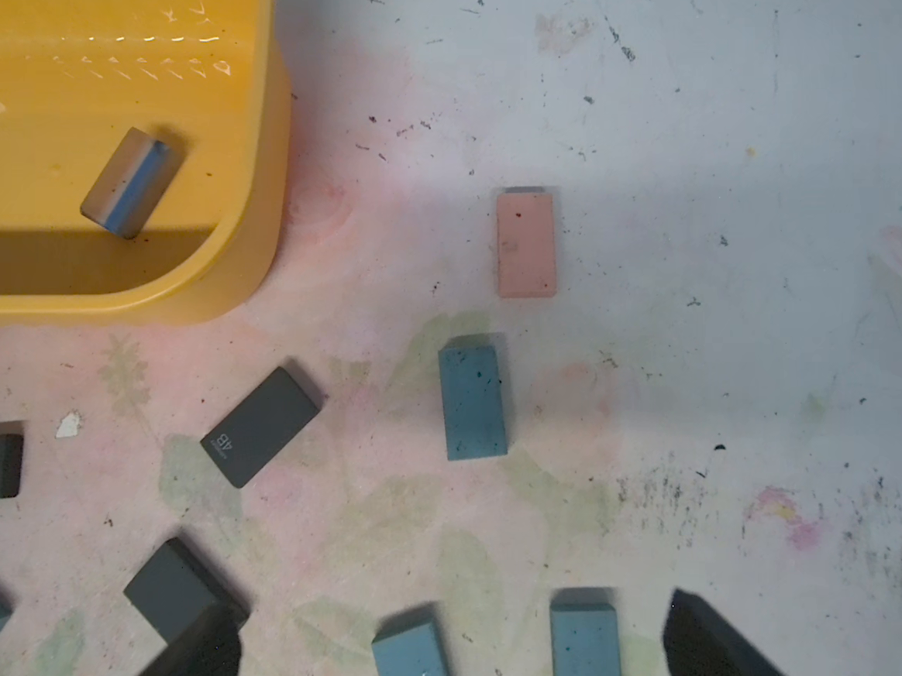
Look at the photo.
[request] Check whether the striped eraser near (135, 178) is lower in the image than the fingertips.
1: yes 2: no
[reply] 2
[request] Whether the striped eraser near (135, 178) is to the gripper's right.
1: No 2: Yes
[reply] 1
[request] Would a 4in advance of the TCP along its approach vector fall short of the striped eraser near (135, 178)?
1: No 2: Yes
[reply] 2
